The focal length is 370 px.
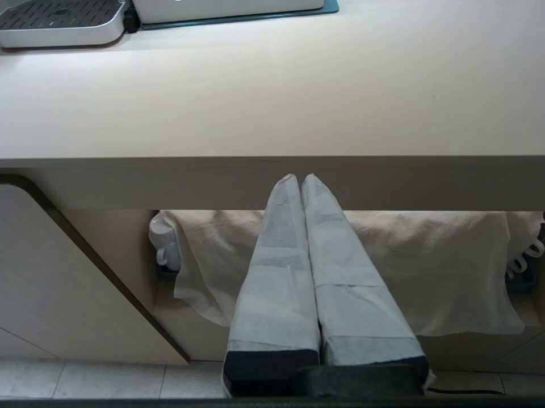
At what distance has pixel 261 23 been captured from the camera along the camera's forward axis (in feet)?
1.76

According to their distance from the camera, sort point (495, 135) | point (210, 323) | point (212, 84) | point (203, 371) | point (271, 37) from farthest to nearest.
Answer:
1. point (203, 371)
2. point (210, 323)
3. point (271, 37)
4. point (212, 84)
5. point (495, 135)

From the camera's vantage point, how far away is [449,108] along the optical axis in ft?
1.30

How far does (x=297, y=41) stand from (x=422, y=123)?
0.22 metres

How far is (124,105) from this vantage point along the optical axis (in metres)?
0.44

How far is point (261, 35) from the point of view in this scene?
51.6cm

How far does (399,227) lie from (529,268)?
11.63 inches

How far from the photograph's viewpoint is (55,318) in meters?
0.80

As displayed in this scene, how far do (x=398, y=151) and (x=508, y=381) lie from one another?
40.20 inches

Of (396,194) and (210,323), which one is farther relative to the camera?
(210,323)

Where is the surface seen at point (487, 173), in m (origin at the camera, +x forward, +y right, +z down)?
(0.371, 0.216, -0.031)

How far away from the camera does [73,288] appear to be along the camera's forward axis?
2.143ft

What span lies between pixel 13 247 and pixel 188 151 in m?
0.37

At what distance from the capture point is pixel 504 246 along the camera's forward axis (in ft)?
2.17

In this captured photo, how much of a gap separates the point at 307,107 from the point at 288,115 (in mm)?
25

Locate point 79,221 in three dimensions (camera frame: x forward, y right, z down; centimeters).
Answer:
(52.2, -27.7, 2.5)

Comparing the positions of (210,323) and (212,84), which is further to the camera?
(210,323)

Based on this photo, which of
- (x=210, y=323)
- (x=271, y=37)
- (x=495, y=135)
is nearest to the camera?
(x=495, y=135)

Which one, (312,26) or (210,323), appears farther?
(210,323)

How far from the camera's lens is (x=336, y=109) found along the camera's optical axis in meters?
0.41

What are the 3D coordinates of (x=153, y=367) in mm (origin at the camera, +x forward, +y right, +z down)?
(1105, -363, 500)

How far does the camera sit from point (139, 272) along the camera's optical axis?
0.71 meters

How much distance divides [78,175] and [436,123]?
0.39m
